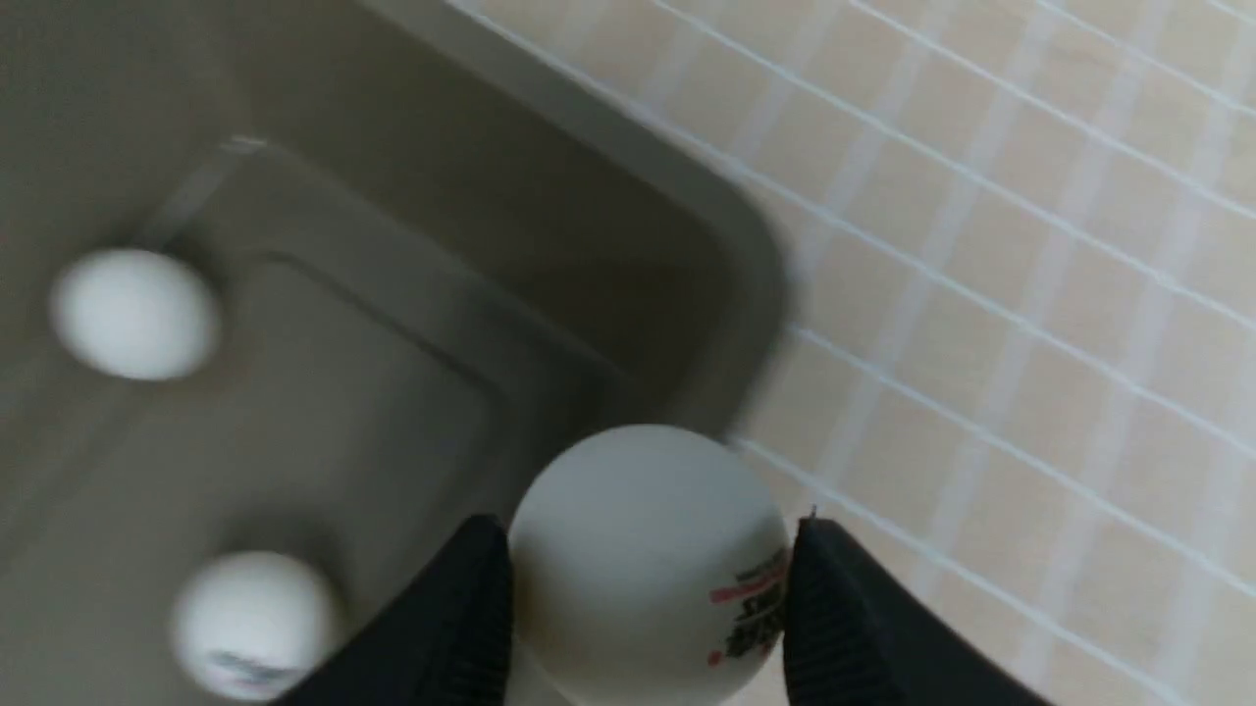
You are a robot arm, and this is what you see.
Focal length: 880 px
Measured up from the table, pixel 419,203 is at 2.0 cm.
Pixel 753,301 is 9.1 cm above the table.
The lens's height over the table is 28.7 cm.
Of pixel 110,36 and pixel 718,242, pixel 718,242 is higher.
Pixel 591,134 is 9.1 cm above the table.
